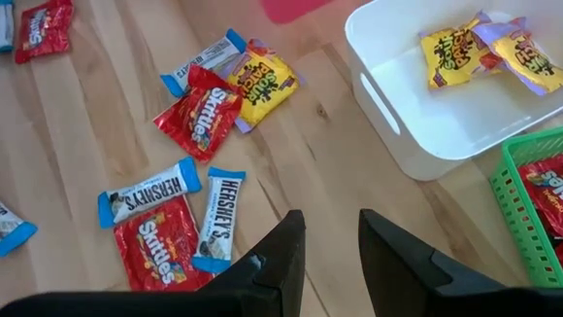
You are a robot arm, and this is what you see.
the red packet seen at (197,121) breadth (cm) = 6.0
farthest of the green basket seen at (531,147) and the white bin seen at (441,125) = white bin
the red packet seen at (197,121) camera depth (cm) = 29.9
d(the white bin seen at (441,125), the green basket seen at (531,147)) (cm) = 7.4
